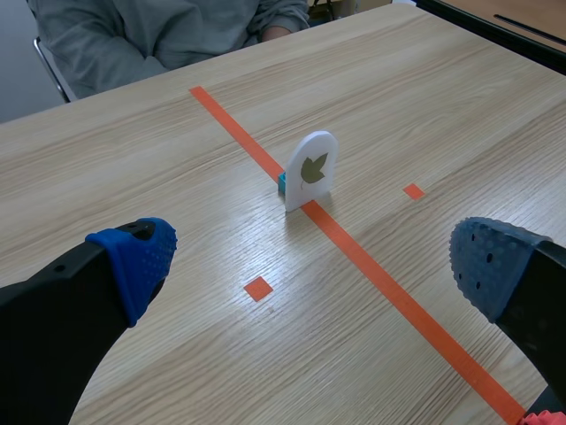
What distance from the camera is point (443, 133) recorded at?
0.441 m

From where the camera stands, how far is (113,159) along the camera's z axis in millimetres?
398

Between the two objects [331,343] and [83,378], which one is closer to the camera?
[83,378]

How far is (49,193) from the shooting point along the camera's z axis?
368 millimetres

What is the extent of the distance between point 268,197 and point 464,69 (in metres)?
0.391

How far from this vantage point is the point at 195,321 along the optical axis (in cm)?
29.4

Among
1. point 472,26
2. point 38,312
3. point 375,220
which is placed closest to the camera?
point 38,312

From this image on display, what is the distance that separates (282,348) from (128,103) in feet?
1.232

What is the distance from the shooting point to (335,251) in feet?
1.106

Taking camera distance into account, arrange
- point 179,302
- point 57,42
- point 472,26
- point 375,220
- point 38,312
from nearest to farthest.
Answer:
1. point 38,312
2. point 179,302
3. point 375,220
4. point 57,42
5. point 472,26

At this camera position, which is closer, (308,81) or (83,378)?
(83,378)

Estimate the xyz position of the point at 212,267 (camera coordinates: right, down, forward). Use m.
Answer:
(-0.068, 0.045, 0.323)

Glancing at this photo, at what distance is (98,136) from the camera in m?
0.420

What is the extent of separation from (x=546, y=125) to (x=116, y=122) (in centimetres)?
56.2

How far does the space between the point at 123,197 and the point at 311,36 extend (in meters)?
0.402

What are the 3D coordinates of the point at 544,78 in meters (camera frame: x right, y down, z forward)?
(0.398, -0.217, 0.531)

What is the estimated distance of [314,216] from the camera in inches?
14.22

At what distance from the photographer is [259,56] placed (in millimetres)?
526

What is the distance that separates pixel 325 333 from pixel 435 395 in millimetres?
96

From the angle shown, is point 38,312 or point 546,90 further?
point 546,90

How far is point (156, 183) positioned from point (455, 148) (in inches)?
14.06

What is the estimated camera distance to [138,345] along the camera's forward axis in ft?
0.922

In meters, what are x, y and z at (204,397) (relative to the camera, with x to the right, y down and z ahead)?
(-0.062, 0.135, 0.261)
